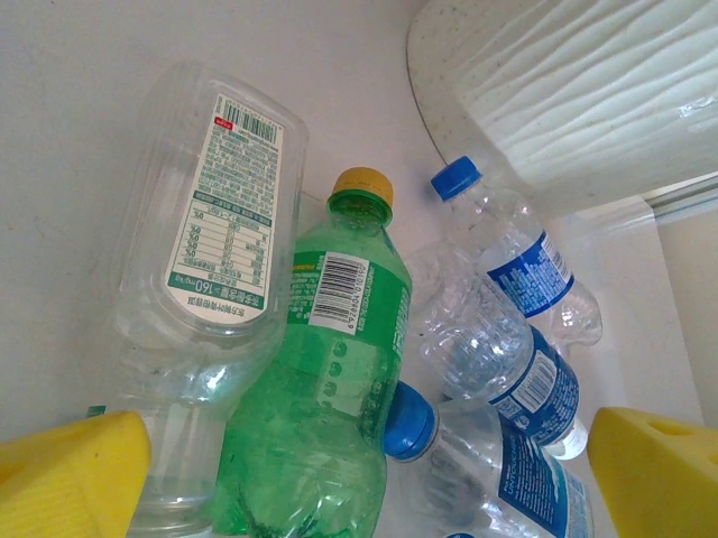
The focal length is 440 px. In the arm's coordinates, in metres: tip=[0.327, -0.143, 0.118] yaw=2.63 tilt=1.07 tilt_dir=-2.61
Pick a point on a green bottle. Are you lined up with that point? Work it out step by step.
Green bottle: at (303, 467)
Spot straight below the gripper: (228, 441)
Offset right in the image: about 0.020 m
Offset up in the image: about -0.007 m
Image right, in the arm's axes = (cos(yaw), sin(yaw)) = (cos(2.63), sin(2.63)) = (-0.872, 0.490)
Image up, in the arm's axes = (-sin(yaw), cos(yaw)) = (-0.490, -0.872)
Move = offset right * image right + offset up * image up = 0.020 * (-0.872, 0.490) + (-0.007) * (-0.490, -0.872) = (-0.014, 0.016) m
New position = tip + move = (0.327, -0.143) + (-0.014, 0.016) = (0.313, -0.127) m
Length of the move = sqrt((-0.014)^2 + 0.016^2) = 0.021 m
Lined up (within 0.02 m)? 0.021 >= 0.02, so no
